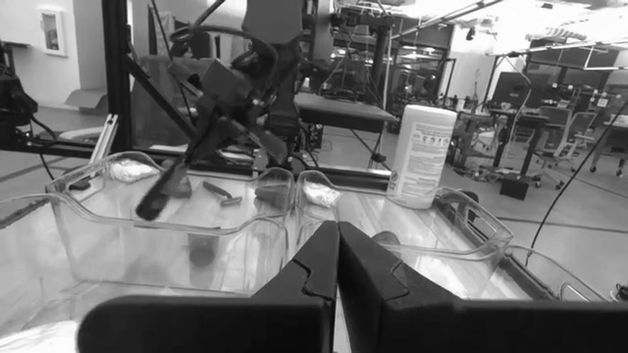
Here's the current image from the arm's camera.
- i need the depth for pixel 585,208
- About 408.1 cm from the camera.
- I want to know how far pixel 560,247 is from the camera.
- Its depth is about 293.8 cm.
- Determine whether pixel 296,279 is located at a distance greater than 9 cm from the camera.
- No.
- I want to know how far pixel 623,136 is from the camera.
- Roughly 542.5 cm from the viewpoint.
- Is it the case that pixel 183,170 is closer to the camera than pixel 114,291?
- No.
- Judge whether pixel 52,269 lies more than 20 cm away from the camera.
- Yes.
